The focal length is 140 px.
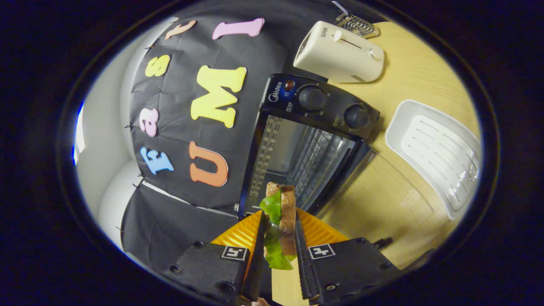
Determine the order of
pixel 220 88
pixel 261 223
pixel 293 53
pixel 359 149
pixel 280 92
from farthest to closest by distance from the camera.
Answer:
pixel 220 88 > pixel 293 53 > pixel 359 149 > pixel 280 92 > pixel 261 223

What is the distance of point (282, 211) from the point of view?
11.6 cm

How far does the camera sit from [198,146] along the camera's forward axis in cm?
73.8

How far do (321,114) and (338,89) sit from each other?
49 mm

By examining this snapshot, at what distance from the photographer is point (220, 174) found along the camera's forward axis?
82.3 cm

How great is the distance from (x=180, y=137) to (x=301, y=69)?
80.7 cm

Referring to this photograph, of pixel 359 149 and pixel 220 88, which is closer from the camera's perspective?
pixel 359 149

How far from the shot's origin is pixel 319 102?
154mm

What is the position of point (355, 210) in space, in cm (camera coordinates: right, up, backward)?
(14.4, -10.8, -19.0)

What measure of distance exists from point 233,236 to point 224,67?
2.436 feet

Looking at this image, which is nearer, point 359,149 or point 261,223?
point 261,223

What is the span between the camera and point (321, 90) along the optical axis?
149 mm

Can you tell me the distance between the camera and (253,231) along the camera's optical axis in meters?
0.095

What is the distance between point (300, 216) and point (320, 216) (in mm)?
219

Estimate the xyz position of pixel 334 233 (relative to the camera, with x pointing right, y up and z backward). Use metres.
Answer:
(0.047, -0.067, -0.082)

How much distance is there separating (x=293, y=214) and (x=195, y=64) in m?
0.861

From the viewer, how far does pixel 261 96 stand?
587 millimetres

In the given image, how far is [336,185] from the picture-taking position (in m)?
0.252

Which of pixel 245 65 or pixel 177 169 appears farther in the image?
pixel 177 169

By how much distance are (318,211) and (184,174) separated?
946 mm

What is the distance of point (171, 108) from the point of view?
621 millimetres

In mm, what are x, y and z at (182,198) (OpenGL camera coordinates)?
(-827, -440, -989)

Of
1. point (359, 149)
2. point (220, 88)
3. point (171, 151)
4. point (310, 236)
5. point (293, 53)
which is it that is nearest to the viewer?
point (310, 236)
